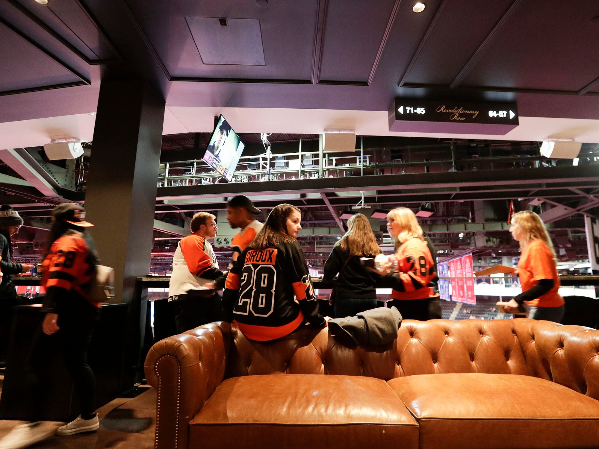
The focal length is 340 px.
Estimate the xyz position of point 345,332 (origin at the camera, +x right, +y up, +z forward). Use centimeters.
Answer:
(29, -67, 209)

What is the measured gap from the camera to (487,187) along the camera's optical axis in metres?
7.79

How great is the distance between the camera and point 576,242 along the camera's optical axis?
1440cm

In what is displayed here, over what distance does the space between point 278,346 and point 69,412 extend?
162cm

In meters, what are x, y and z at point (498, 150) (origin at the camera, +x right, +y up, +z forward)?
(6.99, 2.58, 11.62)

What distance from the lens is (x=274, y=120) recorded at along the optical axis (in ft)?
17.0

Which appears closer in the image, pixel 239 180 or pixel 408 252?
pixel 408 252

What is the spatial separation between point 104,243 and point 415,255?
2.90 meters

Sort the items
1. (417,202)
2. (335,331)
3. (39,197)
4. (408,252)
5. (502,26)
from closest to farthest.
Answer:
(335,331) → (408,252) → (502,26) → (39,197) → (417,202)

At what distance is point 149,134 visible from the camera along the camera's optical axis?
3815 millimetres

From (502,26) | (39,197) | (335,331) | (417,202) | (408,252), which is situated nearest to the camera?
(335,331)

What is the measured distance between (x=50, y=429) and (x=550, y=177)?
7908 mm

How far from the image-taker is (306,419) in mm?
1510

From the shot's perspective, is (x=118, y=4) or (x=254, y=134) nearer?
(x=118, y=4)

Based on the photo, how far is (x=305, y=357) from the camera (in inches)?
83.8

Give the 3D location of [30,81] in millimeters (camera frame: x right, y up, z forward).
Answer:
(-3130, 1667, 4000)

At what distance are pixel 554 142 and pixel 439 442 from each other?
606 cm

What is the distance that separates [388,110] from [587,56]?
217 centimetres

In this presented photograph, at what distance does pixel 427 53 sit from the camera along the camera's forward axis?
3.51m

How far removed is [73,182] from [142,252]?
6.67 metres

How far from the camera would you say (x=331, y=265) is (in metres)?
2.62

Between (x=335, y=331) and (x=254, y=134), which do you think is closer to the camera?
(x=335, y=331)

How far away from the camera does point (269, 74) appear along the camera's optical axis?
390 centimetres
